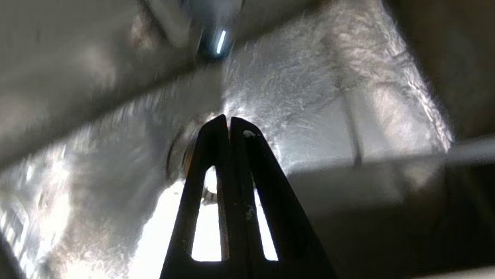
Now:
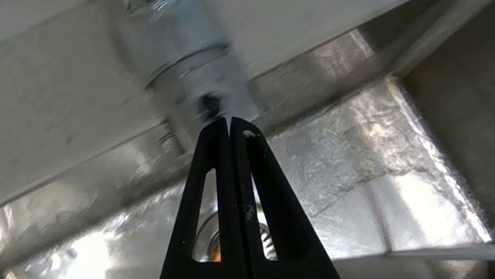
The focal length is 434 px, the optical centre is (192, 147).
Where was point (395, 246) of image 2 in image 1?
[364, 156]
